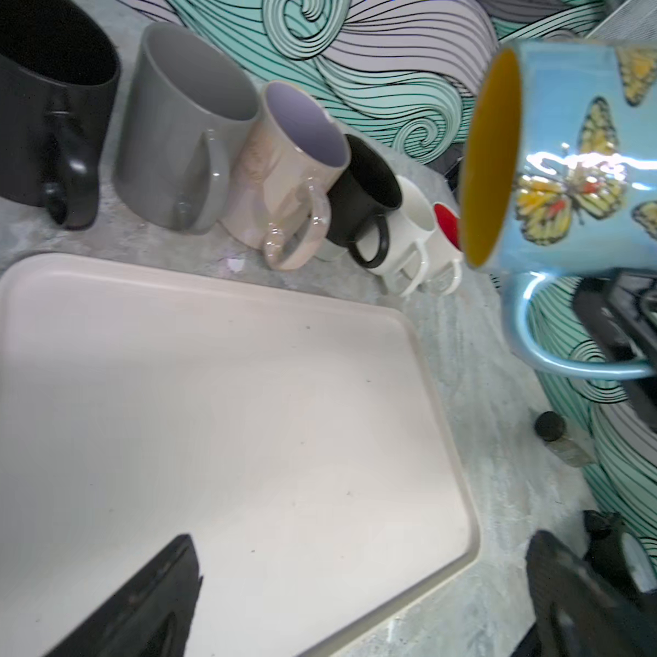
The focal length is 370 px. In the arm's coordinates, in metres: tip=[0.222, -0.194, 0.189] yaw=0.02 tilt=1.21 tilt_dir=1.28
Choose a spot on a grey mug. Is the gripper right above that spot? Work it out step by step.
Grey mug: at (191, 115)
Spot straight below the gripper: (165, 588)
Error right in the image ≈ -0.082 m (measured parallel to the ground, though from here the point appears right of the landing spot)
Error up in the image ≈ 0.235 m
Image right, in the arm's axes = (cos(yaw), sin(yaw)) = (cos(0.02), sin(0.02)) = (1.000, 0.020)
Image up, in the arm's axes = (-sin(yaw), cos(yaw)) = (-0.020, 1.000)
Move = error right × image right + error up × image up = -0.082 × (1.000, 0.020) + 0.235 × (-0.020, 1.000) = (-0.087, 0.233) m
Goal = tip + move = (0.222, -0.194) + (-0.087, 0.233) = (0.135, 0.039) m
Length of the move = √((-0.087)² + 0.233²) = 0.249 m
Lined up (within 0.02 m)? 0.249 ≥ 0.02, so no
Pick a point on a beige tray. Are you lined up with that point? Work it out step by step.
Beige tray: at (228, 411)
Spot straight below the gripper: (165, 588)
Error right in the image ≈ 0.013 m
Error up in the image ≈ 0.107 m
Image right, in the arm's axes = (cos(yaw), sin(yaw)) = (cos(0.02), sin(0.02)) = (1.000, 0.020)
Image up, in the arm's axes = (-sin(yaw), cos(yaw)) = (-0.020, 1.000)
Move = error right × image right + error up × image up = 0.013 × (1.000, 0.020) + 0.107 × (-0.020, 1.000) = (0.011, 0.107) m
Goal = tip + move = (0.222, -0.194) + (0.011, 0.107) = (0.233, -0.087) m
Length of the move = √(0.011² + 0.107²) = 0.108 m
Lined up (within 0.02 m)? 0.108 ≥ 0.02, so no
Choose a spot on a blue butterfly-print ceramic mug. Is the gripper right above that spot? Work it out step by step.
Blue butterfly-print ceramic mug: at (647, 156)
Spot straight below the gripper: (165, 588)
Error right in the image ≈ 0.052 m
Error up in the image ≈ 0.103 m
Image right, in the arm's axes = (cos(yaw), sin(yaw)) = (cos(0.02), sin(0.02)) = (1.000, 0.020)
Image up, in the arm's axes = (-sin(yaw), cos(yaw)) = (-0.020, 1.000)
Move = error right × image right + error up × image up = 0.052 × (1.000, 0.020) + 0.103 × (-0.020, 1.000) = (0.050, 0.104) m
Goal = tip + move = (0.222, -0.194) + (0.050, 0.104) = (0.272, -0.090) m
Length of the move = √(0.050² + 0.104²) = 0.115 m
Lined up (within 0.02 m)? 0.115 ≥ 0.02, so no
